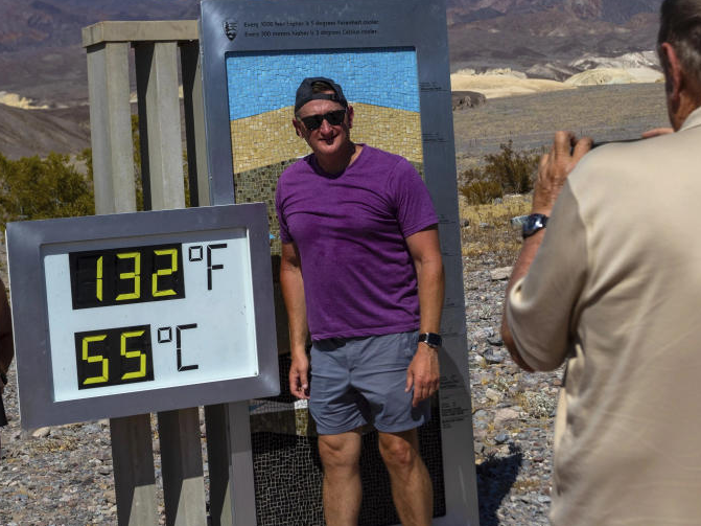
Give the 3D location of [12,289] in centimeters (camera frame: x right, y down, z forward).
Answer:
(-112, 9, 375)

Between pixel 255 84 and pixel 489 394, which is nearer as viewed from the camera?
pixel 255 84

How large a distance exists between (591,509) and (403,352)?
2089 millimetres

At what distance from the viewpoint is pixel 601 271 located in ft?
5.81

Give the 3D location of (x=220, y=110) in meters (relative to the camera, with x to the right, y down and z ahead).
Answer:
(-0.48, -0.56, 4.22)

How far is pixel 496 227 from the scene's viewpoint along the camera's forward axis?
14.4 m

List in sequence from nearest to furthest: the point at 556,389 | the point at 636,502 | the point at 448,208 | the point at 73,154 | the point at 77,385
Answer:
the point at 636,502 < the point at 77,385 < the point at 448,208 < the point at 556,389 < the point at 73,154

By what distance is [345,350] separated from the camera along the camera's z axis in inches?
156

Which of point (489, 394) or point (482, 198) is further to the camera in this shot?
point (482, 198)

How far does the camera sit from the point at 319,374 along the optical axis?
4.06 m

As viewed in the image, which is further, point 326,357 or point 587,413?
point 326,357

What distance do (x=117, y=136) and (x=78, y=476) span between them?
3008 mm

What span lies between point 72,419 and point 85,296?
0.42 metres

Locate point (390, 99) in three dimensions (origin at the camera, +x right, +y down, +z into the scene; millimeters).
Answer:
(156, -642, 4509)

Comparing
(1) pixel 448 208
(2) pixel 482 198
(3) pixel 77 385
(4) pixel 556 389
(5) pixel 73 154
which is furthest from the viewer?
(5) pixel 73 154

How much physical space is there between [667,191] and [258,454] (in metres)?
2.93

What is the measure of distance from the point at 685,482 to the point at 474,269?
986 centimetres

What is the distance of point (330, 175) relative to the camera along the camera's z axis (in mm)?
3903

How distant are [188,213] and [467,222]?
37.1ft

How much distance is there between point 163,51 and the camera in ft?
13.5

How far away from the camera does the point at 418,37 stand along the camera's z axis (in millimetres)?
4553

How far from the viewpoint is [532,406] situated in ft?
22.8

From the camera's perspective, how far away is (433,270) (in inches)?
152
